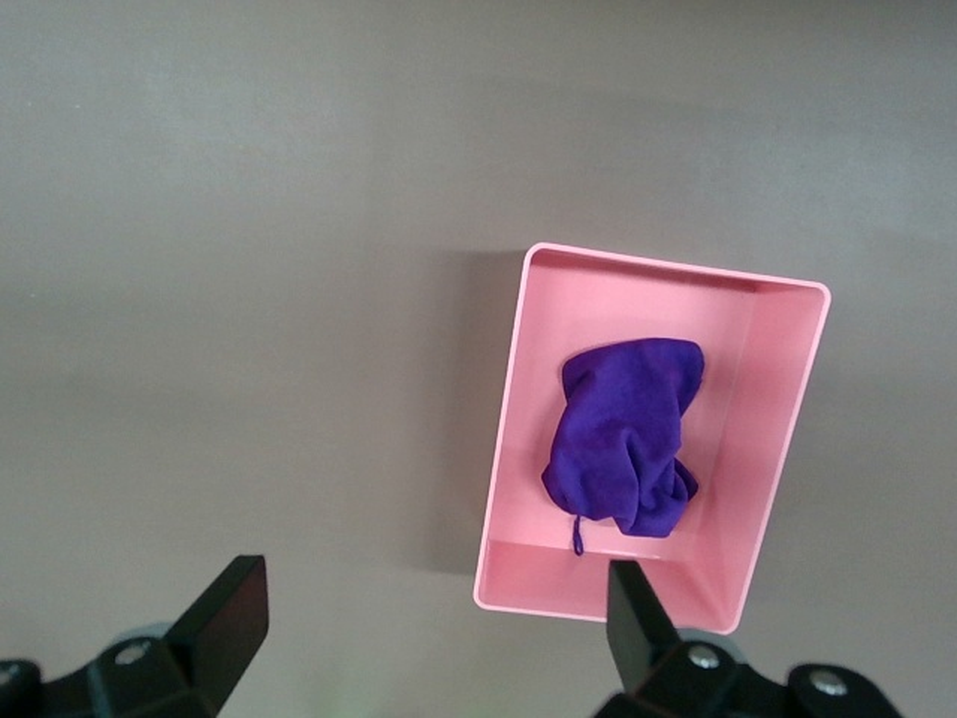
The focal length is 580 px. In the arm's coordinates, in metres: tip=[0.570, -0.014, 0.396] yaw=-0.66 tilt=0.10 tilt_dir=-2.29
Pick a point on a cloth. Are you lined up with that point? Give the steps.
Cloth: at (616, 470)
Spot straight below the gripper: (468, 336)
Error right in the picture ≈ 0.135 m
Error up in the picture ≈ -0.118 m
Picture right, in the arm's axes = (cos(yaw), sin(yaw)) = (cos(-0.66), sin(-0.66)) = (0.790, -0.613)
Picture up, in the arm's axes = (-sin(yaw), cos(yaw)) = (0.613, 0.790)
Move = error right · picture right + error up · picture up = 0.135 · (0.790, -0.613) + (-0.118) · (0.613, 0.790) = (0.034, -0.176) m
Target = tip + move = (0.570, -0.014) + (0.034, -0.176) = (0.604, -0.190) m
Distance to move = √(0.034² + (-0.176)²) = 0.179 m
Lined up (within 0.02 m)? 0.179 ≥ 0.02, so no
